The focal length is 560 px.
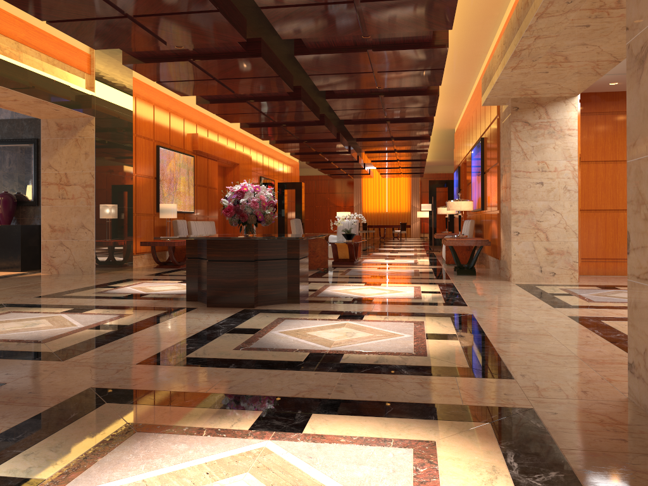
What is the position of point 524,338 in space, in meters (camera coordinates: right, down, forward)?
(1.52, 0.90, 4.27)

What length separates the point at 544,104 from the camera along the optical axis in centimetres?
827

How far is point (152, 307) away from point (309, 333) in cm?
221

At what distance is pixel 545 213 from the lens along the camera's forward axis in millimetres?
8267

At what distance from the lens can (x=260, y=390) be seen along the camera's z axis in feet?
9.75

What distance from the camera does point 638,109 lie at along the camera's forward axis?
270 centimetres

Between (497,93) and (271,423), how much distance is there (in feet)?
22.2

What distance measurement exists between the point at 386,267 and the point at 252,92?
420 centimetres

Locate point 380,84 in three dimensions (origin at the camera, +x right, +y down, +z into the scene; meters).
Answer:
(0.98, -2.39, 9.83)

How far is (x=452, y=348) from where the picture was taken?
12.9ft

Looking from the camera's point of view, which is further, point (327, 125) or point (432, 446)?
point (327, 125)

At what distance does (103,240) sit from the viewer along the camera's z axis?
394 inches

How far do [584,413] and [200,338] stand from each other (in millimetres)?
2751

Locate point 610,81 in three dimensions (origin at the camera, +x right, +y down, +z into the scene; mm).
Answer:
(4170, -2028, 8166)

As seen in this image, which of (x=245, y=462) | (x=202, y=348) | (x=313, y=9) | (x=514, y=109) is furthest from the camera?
(x=514, y=109)

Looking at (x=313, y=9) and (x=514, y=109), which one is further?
(x=514, y=109)

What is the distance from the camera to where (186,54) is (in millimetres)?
8279

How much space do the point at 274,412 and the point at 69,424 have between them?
90 centimetres

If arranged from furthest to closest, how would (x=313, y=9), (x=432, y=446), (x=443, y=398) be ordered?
(x=313, y=9)
(x=443, y=398)
(x=432, y=446)

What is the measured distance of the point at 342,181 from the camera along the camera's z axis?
110 feet

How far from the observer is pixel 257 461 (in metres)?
2.09

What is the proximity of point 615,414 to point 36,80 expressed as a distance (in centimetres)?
846

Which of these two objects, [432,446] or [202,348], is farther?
[202,348]
